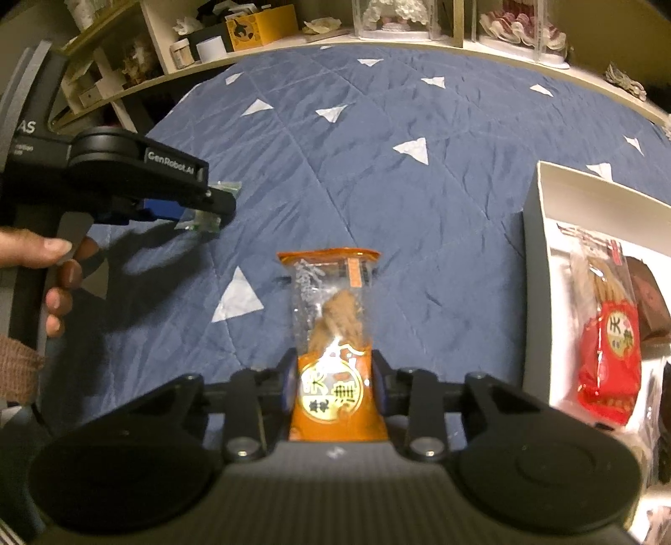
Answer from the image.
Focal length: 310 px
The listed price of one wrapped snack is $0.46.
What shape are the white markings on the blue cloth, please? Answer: The white markings are triangular.
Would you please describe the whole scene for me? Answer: A black gripper is at a packaged snack on a blue quilted cloth patterned with white shapes, while a hand on the left holds another black gripping device. An open white box with wrapped items sits on the right. Shelves with assorted objects and clear display cases run along the back.
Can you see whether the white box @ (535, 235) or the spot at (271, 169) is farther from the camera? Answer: the spot at (271, 169)
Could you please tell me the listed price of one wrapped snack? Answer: $0.46
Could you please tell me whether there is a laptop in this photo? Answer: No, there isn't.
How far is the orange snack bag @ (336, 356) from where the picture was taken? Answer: 5.0 inches
